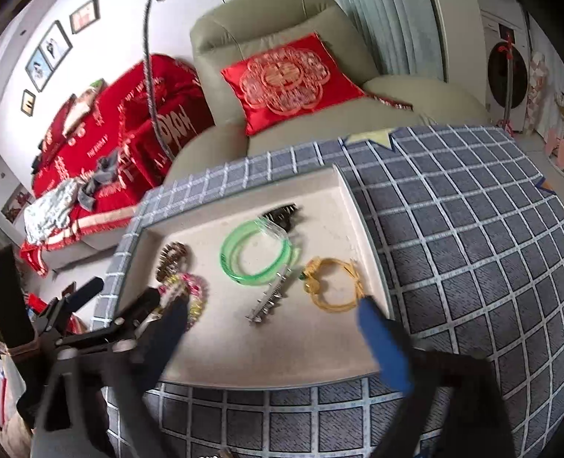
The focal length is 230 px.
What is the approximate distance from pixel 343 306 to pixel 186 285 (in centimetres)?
16.7

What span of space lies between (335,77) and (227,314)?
0.767 m

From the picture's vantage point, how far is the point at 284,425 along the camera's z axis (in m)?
0.128

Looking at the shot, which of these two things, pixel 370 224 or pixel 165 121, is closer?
pixel 370 224

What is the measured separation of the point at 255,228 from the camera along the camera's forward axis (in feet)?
0.837

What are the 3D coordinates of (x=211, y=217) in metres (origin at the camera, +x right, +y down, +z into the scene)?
(-0.093, -0.016, 0.291)

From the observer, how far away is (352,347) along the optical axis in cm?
15.4

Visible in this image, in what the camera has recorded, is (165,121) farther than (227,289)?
Yes

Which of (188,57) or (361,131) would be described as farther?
(188,57)

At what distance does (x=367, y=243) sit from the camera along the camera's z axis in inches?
7.06

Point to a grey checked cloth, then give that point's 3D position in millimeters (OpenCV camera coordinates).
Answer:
[463, 244], at (179, 13, 170)

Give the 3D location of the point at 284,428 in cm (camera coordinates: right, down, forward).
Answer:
(0.4, 15.5, 12.6)

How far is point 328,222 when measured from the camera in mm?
238

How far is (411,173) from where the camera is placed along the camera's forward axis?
246 mm

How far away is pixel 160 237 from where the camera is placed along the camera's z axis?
1.023 ft

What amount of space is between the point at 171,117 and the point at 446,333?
3.787 feet

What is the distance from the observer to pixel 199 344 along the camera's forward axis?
190mm
